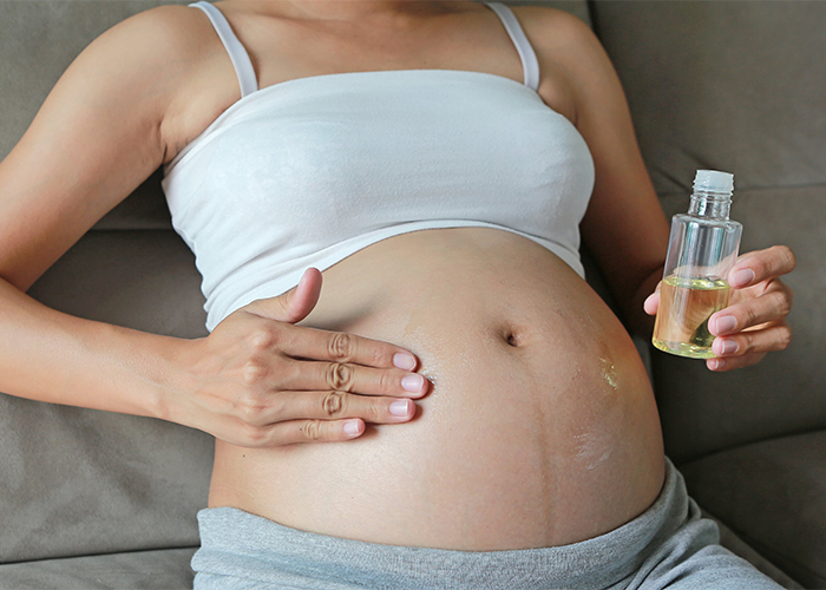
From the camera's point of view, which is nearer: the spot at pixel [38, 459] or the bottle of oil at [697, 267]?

The bottle of oil at [697, 267].

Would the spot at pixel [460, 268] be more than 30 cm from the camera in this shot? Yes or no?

Yes.

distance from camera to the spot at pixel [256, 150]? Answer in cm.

Approx. 69.9 cm.

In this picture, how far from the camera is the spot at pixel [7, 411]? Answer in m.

Approx. 0.753 m.

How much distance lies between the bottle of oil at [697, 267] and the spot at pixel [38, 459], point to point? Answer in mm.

Approx. 512 mm.

